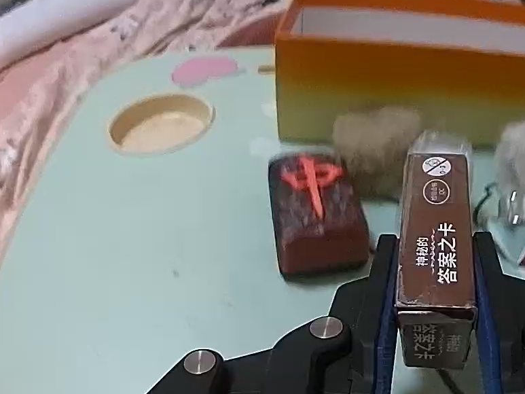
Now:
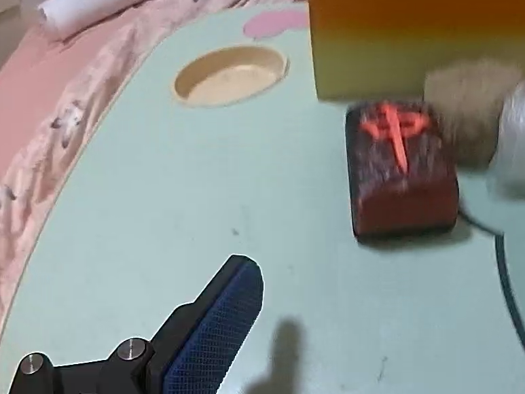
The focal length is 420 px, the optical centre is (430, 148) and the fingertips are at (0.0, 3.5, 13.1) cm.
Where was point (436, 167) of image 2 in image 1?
[348, 212]
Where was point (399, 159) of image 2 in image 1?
[316, 206]
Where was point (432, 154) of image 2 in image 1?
[345, 200]
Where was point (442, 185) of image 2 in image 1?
[354, 228]
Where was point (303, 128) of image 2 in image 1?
[229, 175]
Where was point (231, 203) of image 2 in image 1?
[168, 247]
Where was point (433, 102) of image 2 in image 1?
[338, 143]
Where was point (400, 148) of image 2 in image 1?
[316, 197]
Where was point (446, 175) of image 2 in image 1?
[357, 219]
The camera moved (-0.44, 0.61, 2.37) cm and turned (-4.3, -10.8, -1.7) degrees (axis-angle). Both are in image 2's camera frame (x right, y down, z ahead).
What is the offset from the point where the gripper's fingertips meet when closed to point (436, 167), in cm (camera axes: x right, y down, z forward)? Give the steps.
Match in image 1: (348, 212)
Lens distortion: too large to triangulate
Estimated depth ≈ 15.4 cm
Right of the camera = (x - centre x) × depth / focal length = (436 - 430) × 15.4 / 420 = 0.2 cm
Down from the camera = (y - centre y) × depth / focal length = (167 - 148) × 15.4 / 420 = 0.7 cm
Offset = (right, down, depth) - fingertips = (0.2, 0.7, 15.4) - (0.0, 3.5, 13.1) = (0.2, -2.8, 2.3) cm
Would closing now pinch that exact spot? no
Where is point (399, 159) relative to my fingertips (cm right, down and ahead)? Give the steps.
Match in image 1: (316, 206)
Lens distortion: too large to triangulate
Estimated depth ≈ 15.4 cm
Right of the camera = (x - centre x) × depth / focal length = (399 - 430) × 15.4 / 420 = -1.1 cm
Down from the camera = (y - centre y) × depth / focal length = (159 - 148) × 15.4 / 420 = 0.4 cm
Offset = (right, down, depth) - fingertips = (-1.1, 0.4, 15.4) - (0.0, 3.5, 13.1) = (-1.1, -3.1, 2.3) cm
Would closing now pinch that exact spot? no
